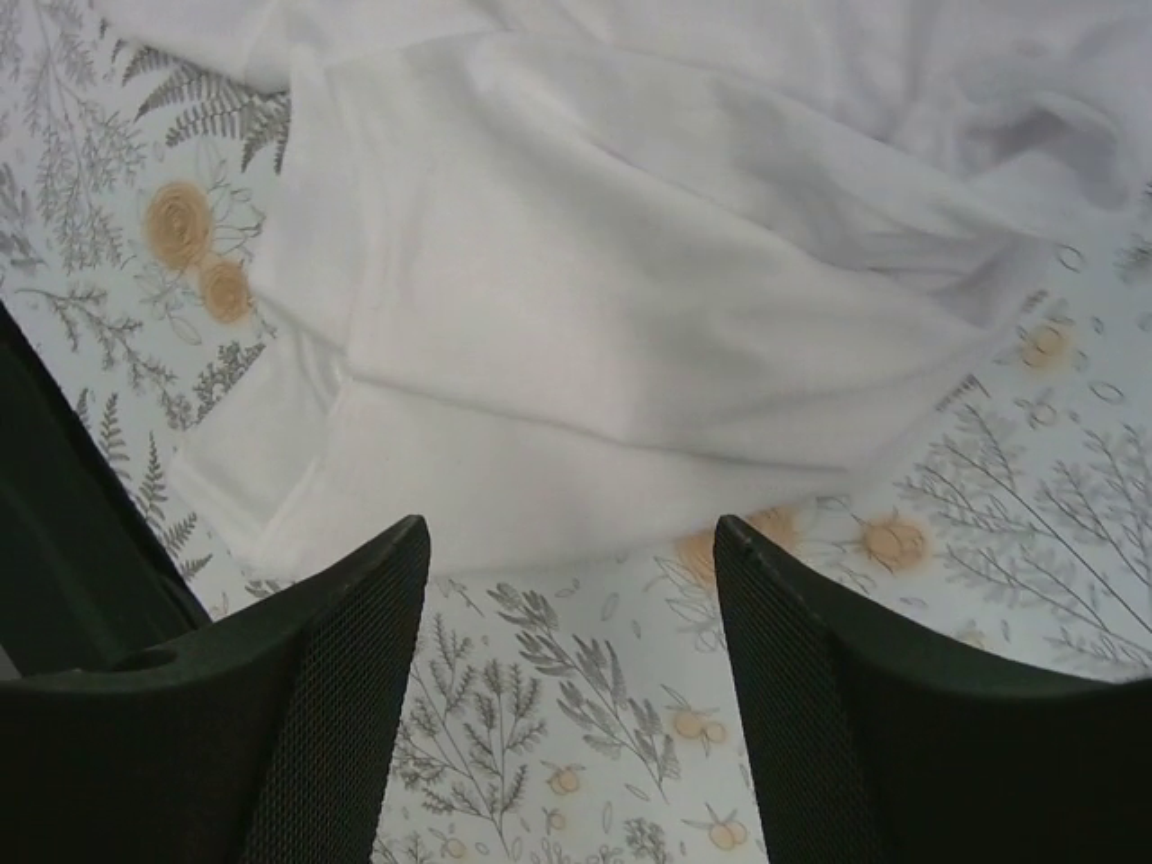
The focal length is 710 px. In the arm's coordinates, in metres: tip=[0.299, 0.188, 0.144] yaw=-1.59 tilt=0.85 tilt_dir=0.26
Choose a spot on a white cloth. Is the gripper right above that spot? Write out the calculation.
White cloth: at (630, 270)
Spot straight below the gripper: (675, 469)
Gap right in the image ≈ -0.017 m
Gap up in the image ≈ 0.076 m
Image right, in the arm's axes = (cos(yaw), sin(yaw)) = (cos(-1.59), sin(-1.59)) = (-0.019, -1.000)
Image up, in the arm's axes = (-sin(yaw), cos(yaw)) = (1.000, -0.019)
Move = gap right × image right + gap up × image up = -0.017 × (-0.019, -1.000) + 0.076 × (1.000, -0.019) = (0.076, 0.016) m
Goal = tip + move = (0.299, 0.188) + (0.076, 0.016) = (0.375, 0.204) m
Length of the move = √(0.076² + 0.016²) = 0.078 m
Lined up (within 0.02 m)? 0.078 ≥ 0.02, so no
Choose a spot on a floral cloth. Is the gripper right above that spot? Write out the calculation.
Floral cloth: at (569, 737)
Spot straight below the gripper: (675, 469)
Gap right in the image ≈ -0.044 m
Gap up in the image ≈ -0.115 m
Image right, in the arm's axes = (cos(yaw), sin(yaw)) = (cos(-1.59), sin(-1.59)) = (-0.019, -1.000)
Image up, in the arm's axes = (-sin(yaw), cos(yaw)) = (1.000, -0.019)
Move = gap right × image right + gap up × image up = -0.044 × (-0.019, -1.000) + (-0.115) × (1.000, -0.019) = (-0.114, 0.046) m
Goal = tip + move = (0.299, 0.188) + (-0.114, 0.046) = (0.185, 0.234) m
Length of the move = √((-0.114)² + 0.046²) = 0.123 m
Lined up (within 0.02 m)? 0.123 ≥ 0.02, so no
